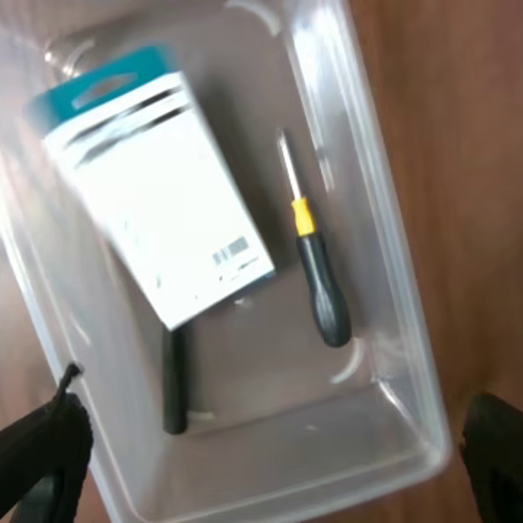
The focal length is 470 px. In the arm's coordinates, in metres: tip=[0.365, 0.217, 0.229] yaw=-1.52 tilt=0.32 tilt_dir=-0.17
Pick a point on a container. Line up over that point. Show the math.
Container: at (317, 433)
Spot straight below the gripper: (250, 277)
Offset right in the picture ≈ 0.049 m
Offset up in the picture ≈ -0.118 m
Picture right, in the arm's axes = (cos(yaw), sin(yaw)) = (cos(-1.52), sin(-1.52)) = (0.051, -0.999)
Picture up, in the arm's axes = (-sin(yaw), cos(yaw)) = (0.999, 0.051)
Move = offset right × picture right + offset up × picture up = 0.049 × (0.051, -0.999) + (-0.118) × (0.999, 0.051) = (-0.115, -0.055) m
Target = tip + move = (0.365, 0.217) + (-0.115, -0.055) = (0.250, 0.162) m
Distance to move = √((-0.115)² + (-0.055)²) = 0.127 m
Lined up before moving (within 0.02 m)? 0.127 ≥ 0.02, so no
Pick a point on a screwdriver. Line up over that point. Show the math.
Screwdriver: at (327, 299)
Spot straight below the gripper: (250, 277)
Offset right in the picture ≈ 0.054 m
Offset up in the picture ≈ -0.020 m
Picture right, in the arm's axes = (cos(yaw), sin(yaw)) = (cos(-1.52), sin(-1.52)) = (0.051, -0.999)
Picture up, in the arm's axes = (-sin(yaw), cos(yaw)) = (0.999, 0.051)
Move = offset right × picture right + offset up × picture up = 0.054 × (0.051, -0.999) + (-0.020) × (0.999, 0.051) = (-0.017, -0.055) m
Target = tip + move = (0.365, 0.217) + (-0.017, -0.055) = (0.348, 0.162) m
Distance to move = √((-0.017)² + (-0.055)²) = 0.058 m
Lined up before moving (within 0.02 m)? 0.058 ≥ 0.02, so no
